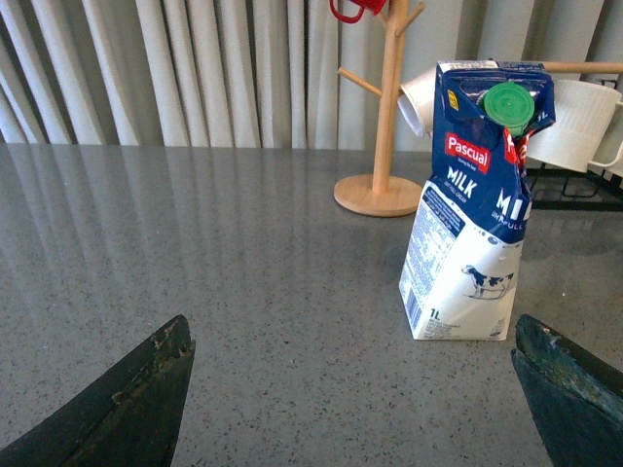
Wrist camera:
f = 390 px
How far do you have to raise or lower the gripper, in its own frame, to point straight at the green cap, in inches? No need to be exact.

1 inch up

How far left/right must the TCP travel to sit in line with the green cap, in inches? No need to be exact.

4 inches to the right

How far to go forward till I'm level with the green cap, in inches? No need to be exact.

~6 inches

